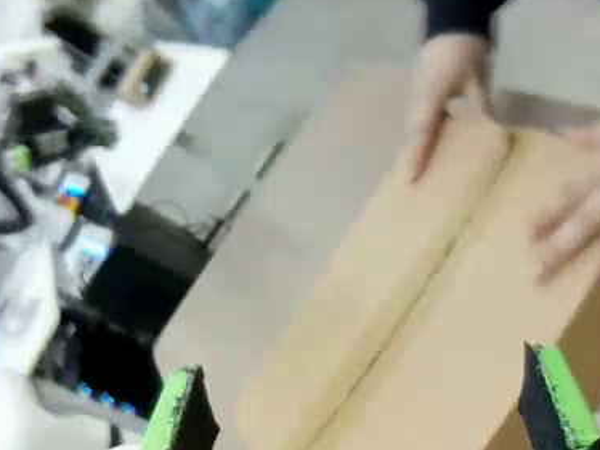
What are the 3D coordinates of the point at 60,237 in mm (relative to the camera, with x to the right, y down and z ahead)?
(-804, 41, 1854)

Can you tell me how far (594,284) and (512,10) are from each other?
6.579ft

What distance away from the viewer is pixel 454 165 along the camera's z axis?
0.477m

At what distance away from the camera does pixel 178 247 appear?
2.238 m

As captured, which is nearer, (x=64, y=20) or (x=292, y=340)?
(x=292, y=340)

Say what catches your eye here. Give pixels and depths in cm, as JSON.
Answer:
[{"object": "box", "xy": [469, 351], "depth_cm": 37.7}]

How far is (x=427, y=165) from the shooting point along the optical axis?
0.503 meters

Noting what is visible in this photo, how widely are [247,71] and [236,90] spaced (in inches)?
7.03

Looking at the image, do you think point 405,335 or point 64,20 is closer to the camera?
point 405,335

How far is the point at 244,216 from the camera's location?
94.7cm

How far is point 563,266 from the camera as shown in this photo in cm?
34.9

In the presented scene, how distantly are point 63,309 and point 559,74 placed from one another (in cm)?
182.9

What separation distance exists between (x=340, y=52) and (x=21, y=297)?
1918 mm

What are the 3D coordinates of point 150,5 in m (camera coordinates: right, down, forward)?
(-1.400, -2.015, 5.031)

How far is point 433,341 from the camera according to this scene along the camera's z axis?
40.6 centimetres

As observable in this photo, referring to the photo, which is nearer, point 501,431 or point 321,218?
point 501,431

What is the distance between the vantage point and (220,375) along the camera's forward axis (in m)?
0.771

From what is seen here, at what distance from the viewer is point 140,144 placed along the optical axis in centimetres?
197.0
